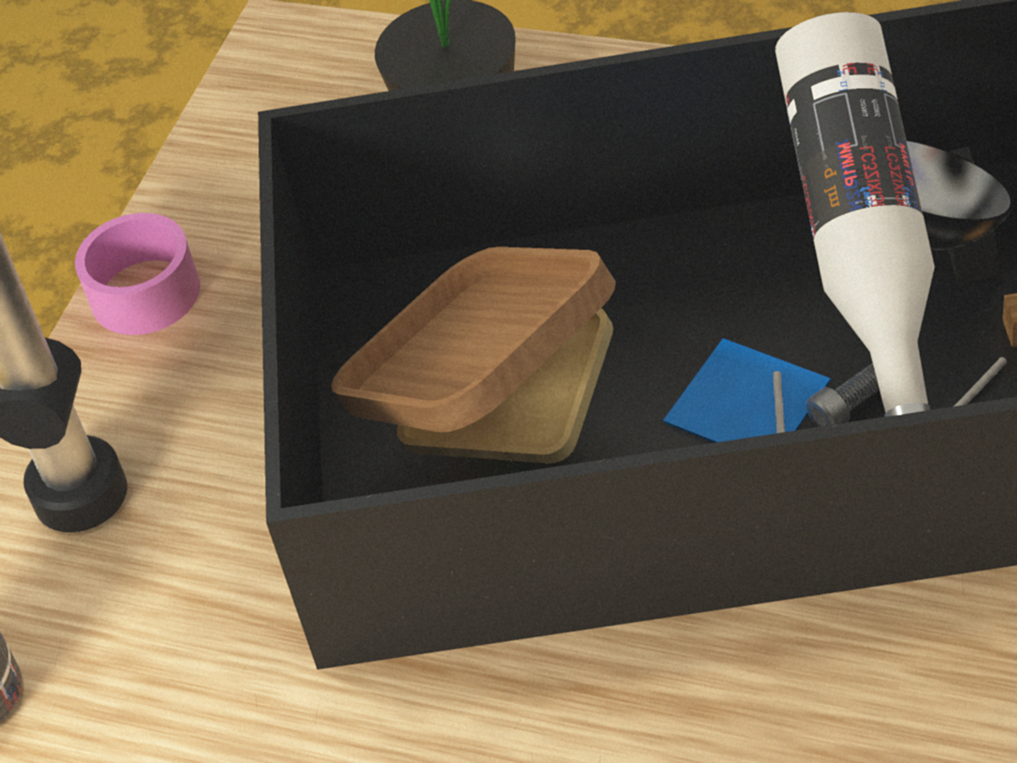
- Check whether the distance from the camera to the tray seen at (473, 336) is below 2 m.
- yep
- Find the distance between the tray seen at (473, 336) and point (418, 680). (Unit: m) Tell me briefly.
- Looks like 0.25 m.
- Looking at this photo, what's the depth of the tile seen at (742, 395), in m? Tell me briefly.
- Around 1.63 m.
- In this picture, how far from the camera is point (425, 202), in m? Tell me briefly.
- Close to 1.73 m.
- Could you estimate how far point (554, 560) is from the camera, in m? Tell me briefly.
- Around 1.45 m.
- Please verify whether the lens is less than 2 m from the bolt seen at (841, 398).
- yep
